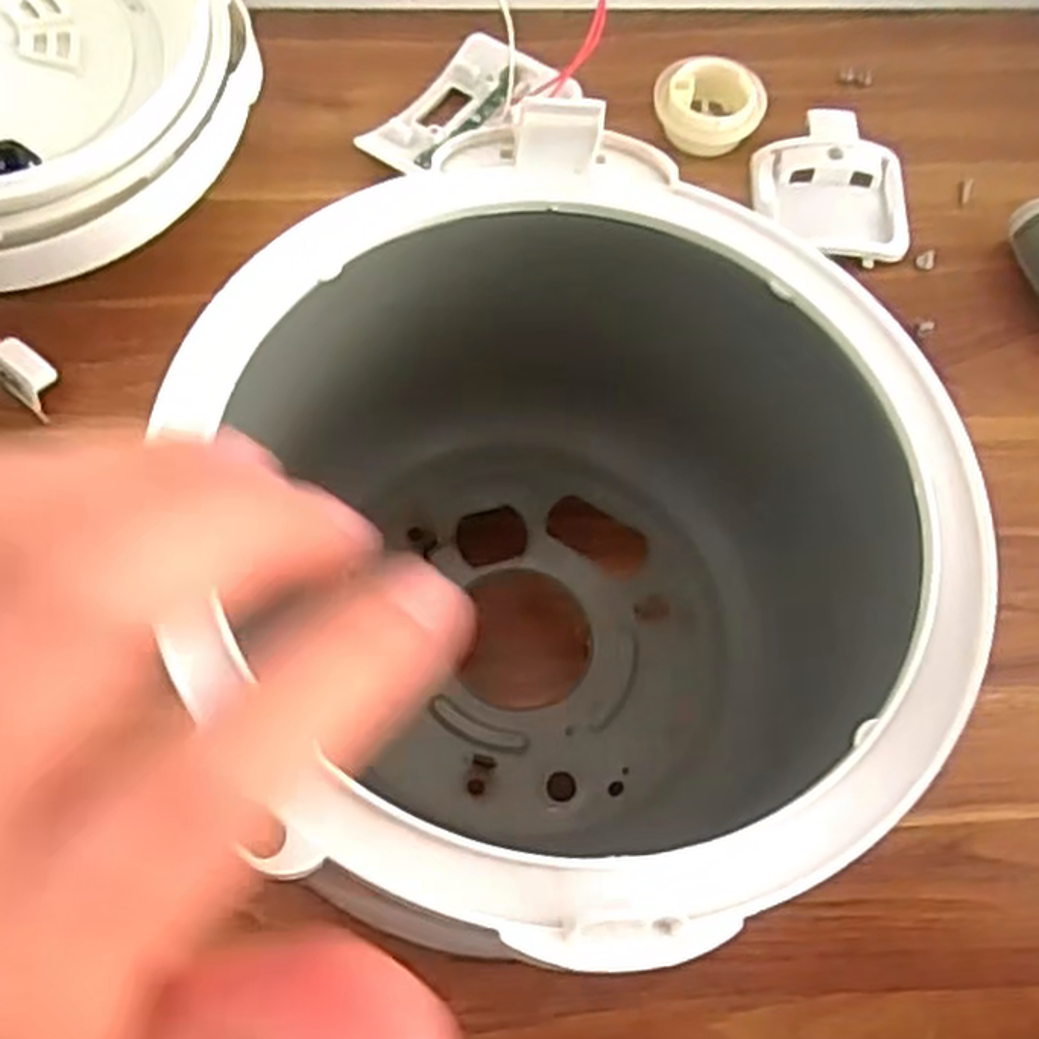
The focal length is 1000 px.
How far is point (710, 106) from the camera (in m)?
0.48
